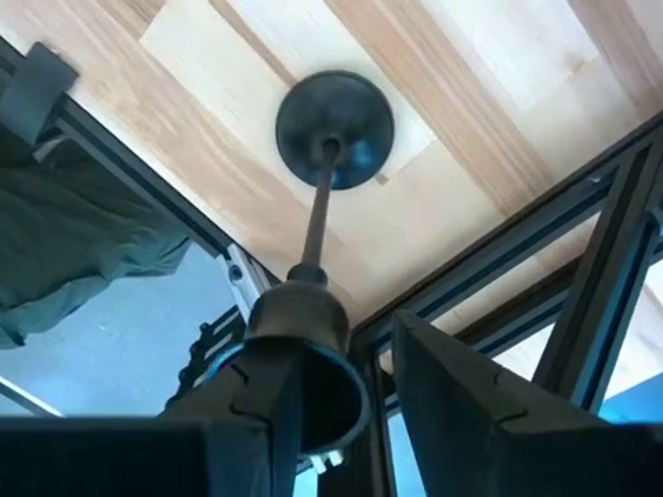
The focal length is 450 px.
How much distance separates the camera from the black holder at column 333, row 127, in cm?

25 cm

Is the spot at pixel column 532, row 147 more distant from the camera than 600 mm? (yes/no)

No

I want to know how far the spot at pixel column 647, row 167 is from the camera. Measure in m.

0.23 m

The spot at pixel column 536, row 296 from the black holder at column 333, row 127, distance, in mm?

167 mm

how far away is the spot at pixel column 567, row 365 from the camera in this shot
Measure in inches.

8 in

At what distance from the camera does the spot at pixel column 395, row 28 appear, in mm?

235 mm

